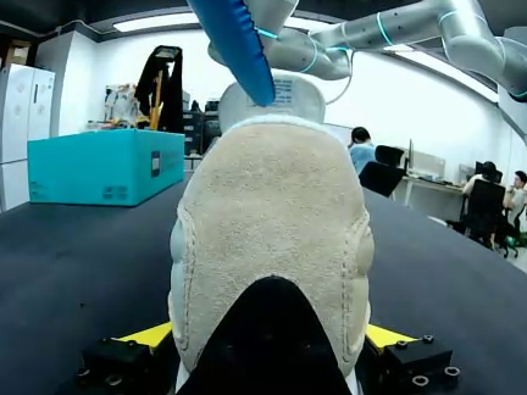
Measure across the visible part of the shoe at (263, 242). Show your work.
Real size ~ 7.6 cm
Opposite edges: (171, 240), (373, 246)
Size in pixels = sqrt((373 - 171)**2 + (246 - 240)**2) = 202 px
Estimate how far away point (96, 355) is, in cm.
6.5
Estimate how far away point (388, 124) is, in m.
3.109
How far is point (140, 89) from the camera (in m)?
1.999
